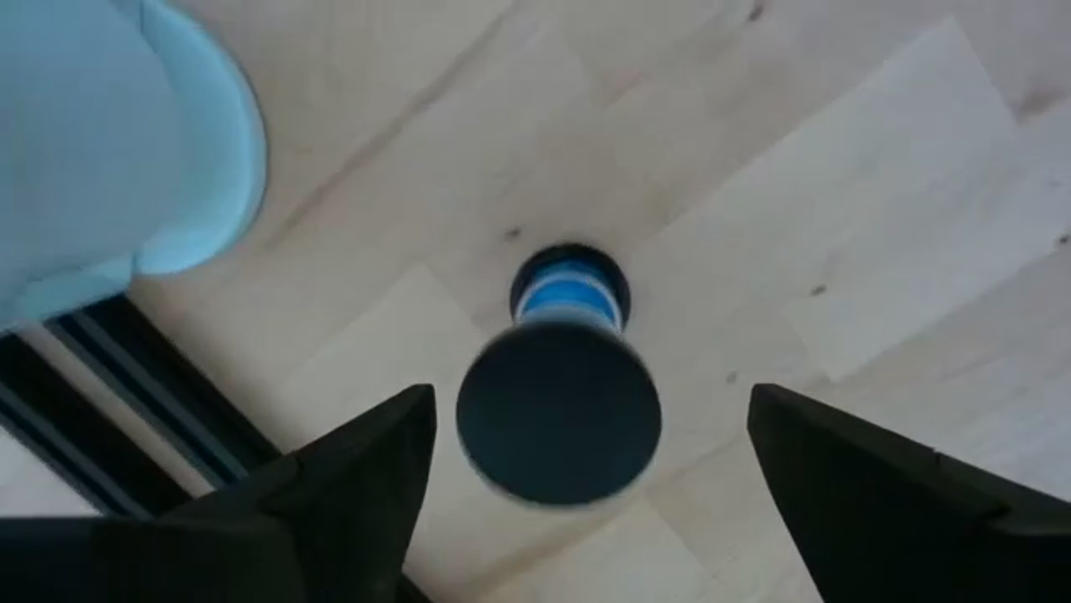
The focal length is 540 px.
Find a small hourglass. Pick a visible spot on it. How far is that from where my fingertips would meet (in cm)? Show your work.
Where the fingertips would meet: at (590, 401), depth: about 11.0 cm
Small hourglass: at (561, 411), depth: about 11.6 cm
Ahead = object depth - fingertip depth = 11.6 - 11.0 = 0.6 cm
Right of the fingertips: about -0.6 cm
Down from the fingertips: about 0.3 cm
Distance = sqrt(ahead^2 + right^2 + down^2) = sqrt(0.6^2 + (-0.6)^2 + 0.3^2) = 0.9 cm
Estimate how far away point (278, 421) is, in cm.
23.6
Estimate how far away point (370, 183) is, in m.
0.200
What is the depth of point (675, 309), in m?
0.207
